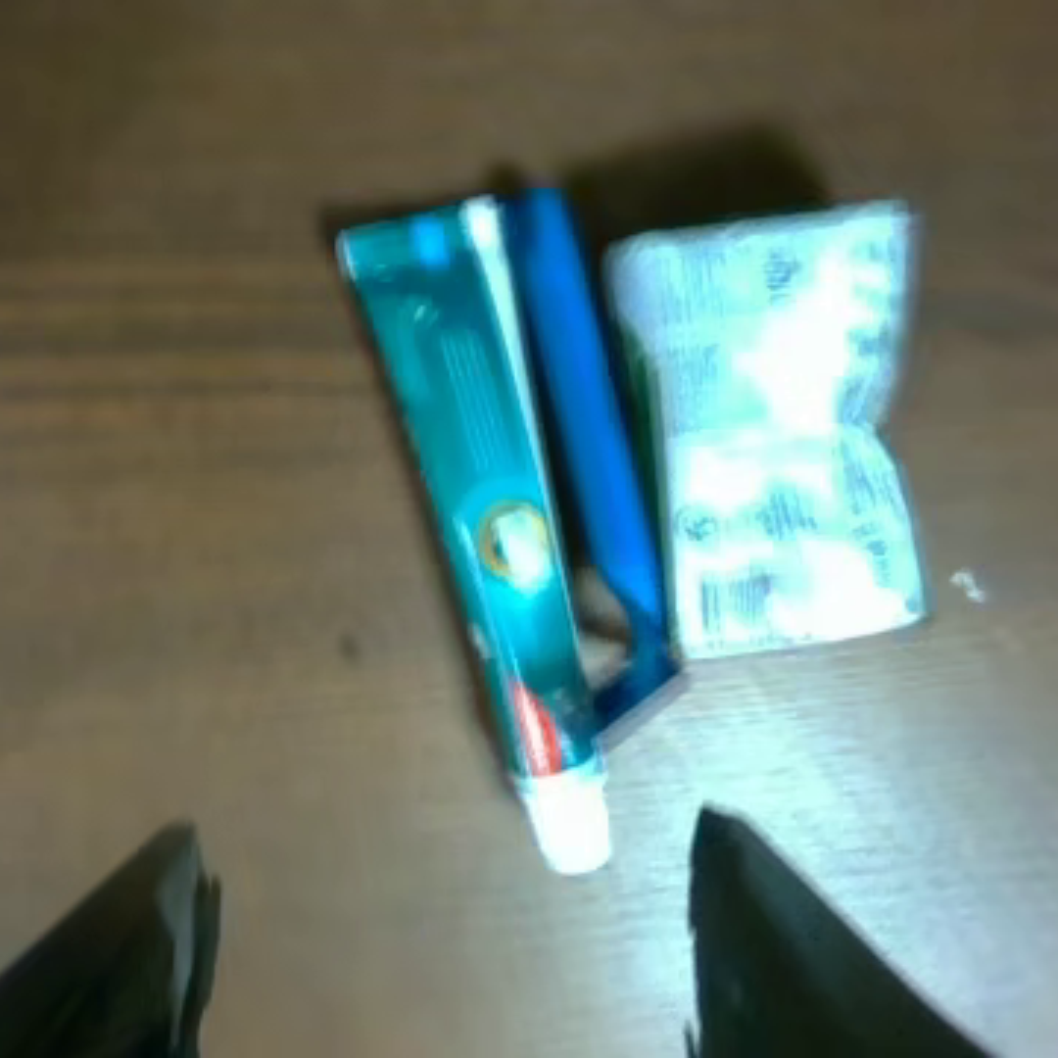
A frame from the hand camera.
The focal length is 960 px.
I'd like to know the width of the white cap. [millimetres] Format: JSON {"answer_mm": 17}
